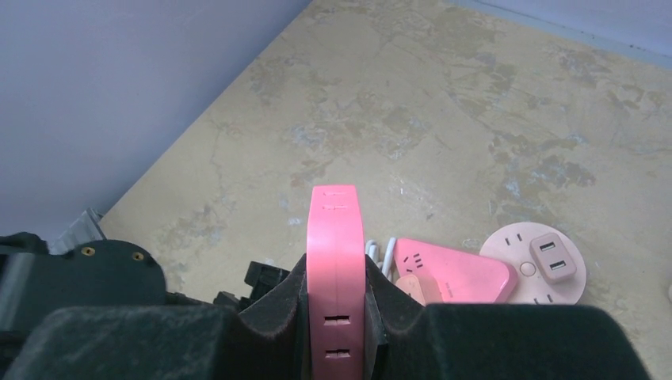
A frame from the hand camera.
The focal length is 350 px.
### Depth estimate for point [285, 134], please. Give it in centimetres. Roughly is fine. Leave out the unit.
58

### Point [50, 260] and point [143, 118]: which of them is farther from the lens?
point [143, 118]

### Which of point [444, 74] or point [246, 106] is the shorter distance from the camera?
point [444, 74]

### please estimate depth for point [144, 276]
Give it in centimetres. Roughly is fine. Leave out the unit.
18

### i need the depth for point [336, 128]
Give it in centimetres. Roughly is fine. Leave out the unit.
55

### Point [50, 260] is how far from point [444, 74] in centimetres? Roughly is fine. Leave out the unit.
52

### What's the distance between point [246, 106] and point [144, 276] in centimetres? Roughly is fine. Leave out the unit.
50

